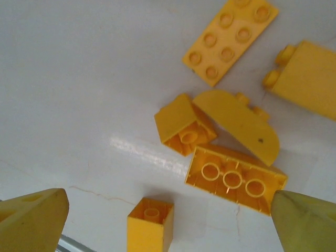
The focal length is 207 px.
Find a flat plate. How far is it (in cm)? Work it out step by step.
Pixel: (229, 34)
Endpoints: (212, 20), (245, 49)
Size in pixels = √((245 − 212)² + (49 − 20)²) = 44 px
Physical size ≈ 3.1 cm
Depth = focal length × physical size / size in pixels = 207 × 3.1 / 44 = 14.6 cm
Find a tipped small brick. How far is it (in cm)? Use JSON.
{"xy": [183, 125], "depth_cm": 14.0}
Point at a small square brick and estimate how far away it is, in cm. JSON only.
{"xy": [151, 228], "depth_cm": 16.2}
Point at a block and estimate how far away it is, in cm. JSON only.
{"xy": [309, 79], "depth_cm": 11.3}
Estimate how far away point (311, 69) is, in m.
0.11
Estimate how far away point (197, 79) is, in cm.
16.2
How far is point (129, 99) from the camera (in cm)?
18.3
